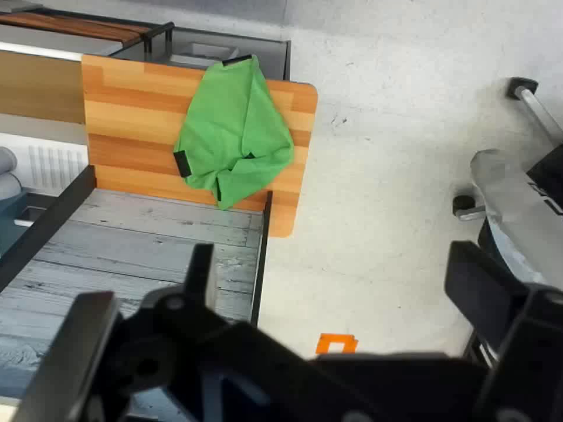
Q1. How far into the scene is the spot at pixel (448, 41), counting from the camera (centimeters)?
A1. 115.1 centimeters.

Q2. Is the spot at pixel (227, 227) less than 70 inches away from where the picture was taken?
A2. Yep.

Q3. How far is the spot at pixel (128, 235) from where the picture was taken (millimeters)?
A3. 708 millimeters.

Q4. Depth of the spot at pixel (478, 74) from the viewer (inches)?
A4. 46.9 inches.

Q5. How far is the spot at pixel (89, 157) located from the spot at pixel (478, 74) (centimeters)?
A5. 101.4 centimeters.

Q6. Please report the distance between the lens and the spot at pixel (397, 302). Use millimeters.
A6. 1592 millimeters.

